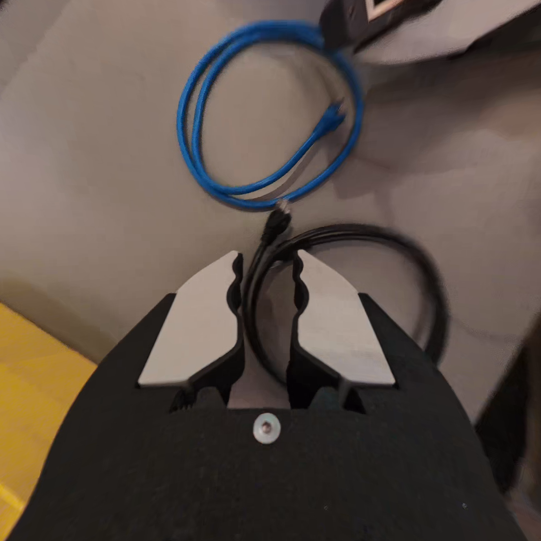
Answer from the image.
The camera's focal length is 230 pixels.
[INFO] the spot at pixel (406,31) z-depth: 11 centimetres
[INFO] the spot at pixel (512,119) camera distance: 18 centimetres
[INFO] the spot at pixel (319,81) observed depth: 20 centimetres
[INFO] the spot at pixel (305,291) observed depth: 9 centimetres
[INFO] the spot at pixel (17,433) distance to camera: 11 centimetres
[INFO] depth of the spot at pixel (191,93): 21 centimetres
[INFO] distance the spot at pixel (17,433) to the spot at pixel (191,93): 26 centimetres
